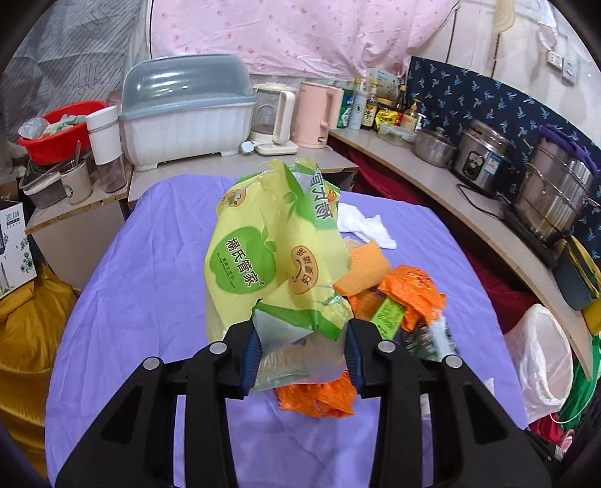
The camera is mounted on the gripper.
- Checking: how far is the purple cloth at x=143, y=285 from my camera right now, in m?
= 0.242
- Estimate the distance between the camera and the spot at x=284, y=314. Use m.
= 0.093
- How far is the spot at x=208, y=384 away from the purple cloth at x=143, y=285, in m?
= 0.256
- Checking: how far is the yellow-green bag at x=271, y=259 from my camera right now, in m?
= 0.119
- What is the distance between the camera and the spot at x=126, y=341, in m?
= 0.185
